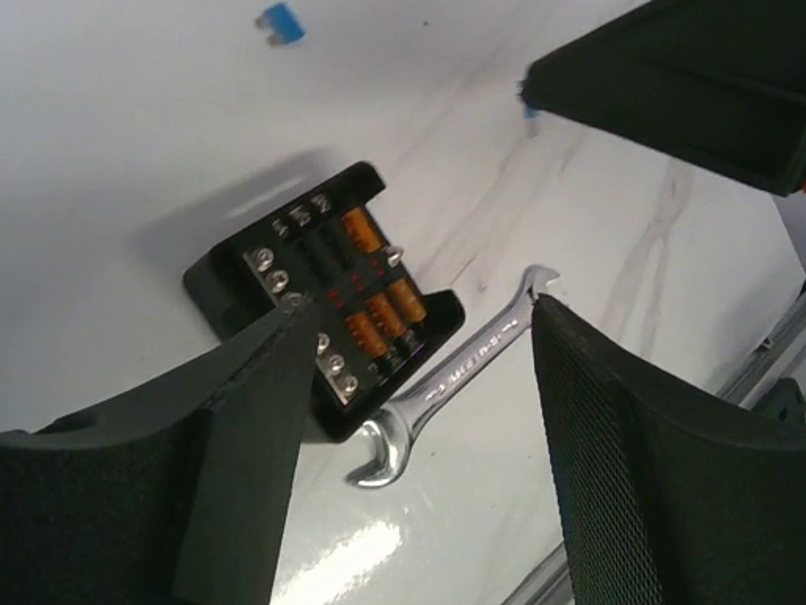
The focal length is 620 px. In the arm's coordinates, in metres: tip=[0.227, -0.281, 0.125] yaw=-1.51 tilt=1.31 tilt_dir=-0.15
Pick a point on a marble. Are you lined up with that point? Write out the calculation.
Marble: at (115, 121)
Going straight down, the gripper lands at: (221, 362)
Offset right in the picture: about -0.053 m
Offset up in the picture: about 0.088 m
Picture right, in the arm's axes = (cos(yaw), sin(yaw)) = (cos(-1.51), sin(-1.51)) = (0.061, -0.998)
Picture up, in the arm's axes = (-sin(yaw), cos(yaw)) = (0.998, 0.061)
Move = offset right * picture right + offset up * picture up = -0.053 * (0.061, -0.998) + 0.088 * (0.998, 0.061) = (0.085, 0.058) m
Target = tip + move = (0.227, -0.281) + (0.085, 0.058) = (0.312, -0.223) m
Distance to move = sqrt(0.085^2 + 0.058^2) = 0.103 m
Lined up (within 0.02 m)? 0.103 >= 0.02, so no
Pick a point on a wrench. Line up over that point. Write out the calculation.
Wrench: at (398, 423)
Going straight down, the gripper lands at: (221, 362)
Offset right in the picture: about 0.079 m
Offset up in the picture: about -0.020 m
Picture right, in the arm's axes = (cos(yaw), sin(yaw)) = (cos(-1.51), sin(-1.51)) = (0.061, -0.998)
Picture up, in the arm's axes = (-sin(yaw), cos(yaw)) = (0.998, 0.061)
Move = offset right * picture right + offset up * picture up = 0.079 * (0.061, -0.998) + (-0.020) * (0.998, 0.061) = (-0.015, -0.080) m
Target = tip + move = (0.227, -0.281) + (-0.015, -0.080) = (0.212, -0.361) m
Distance to move = sqrt((-0.015)^2 + (-0.080)^2) = 0.081 m
Lined up before moving (within 0.02 m)? 0.081 >= 0.02, so no
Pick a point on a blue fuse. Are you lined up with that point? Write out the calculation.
Blue fuse: at (278, 19)
Going straight down, the gripper lands at: (221, 362)
Offset right in the picture: about 0.007 m
Offset up in the picture: about 0.164 m
Picture right, in the arm's axes = (cos(yaw), sin(yaw)) = (cos(-1.51), sin(-1.51)) = (0.061, -0.998)
Picture up, in the arm's axes = (-sin(yaw), cos(yaw)) = (0.998, 0.061)
Move = offset right * picture right + offset up * picture up = 0.007 * (0.061, -0.998) + 0.164 * (0.998, 0.061) = (0.164, 0.003) m
Target = tip + move = (0.227, -0.281) + (0.164, 0.003) = (0.391, -0.278) m
Distance to move = sqrt(0.164^2 + 0.003^2) = 0.164 m
Lined up (within 0.02 m)? 0.164 >= 0.02, so no
